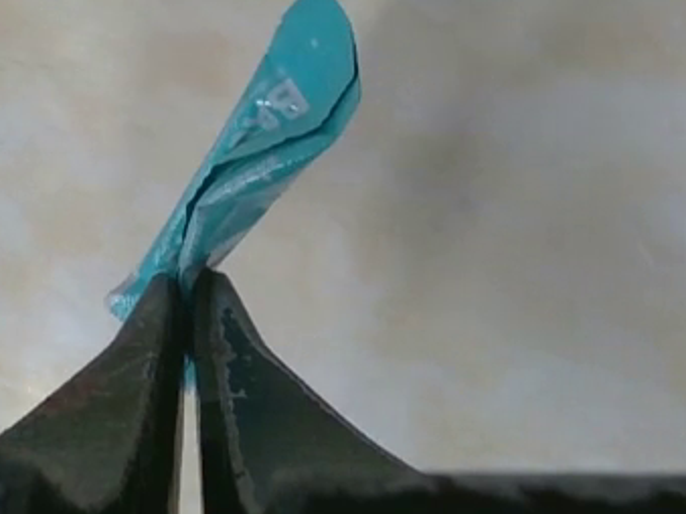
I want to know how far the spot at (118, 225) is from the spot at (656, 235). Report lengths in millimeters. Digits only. 120
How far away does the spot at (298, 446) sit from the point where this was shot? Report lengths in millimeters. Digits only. 81
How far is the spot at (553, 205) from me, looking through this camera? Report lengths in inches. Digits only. 7.2
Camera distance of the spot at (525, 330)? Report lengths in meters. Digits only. 0.196
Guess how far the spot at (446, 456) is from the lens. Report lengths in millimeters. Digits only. 213
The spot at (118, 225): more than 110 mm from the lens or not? yep
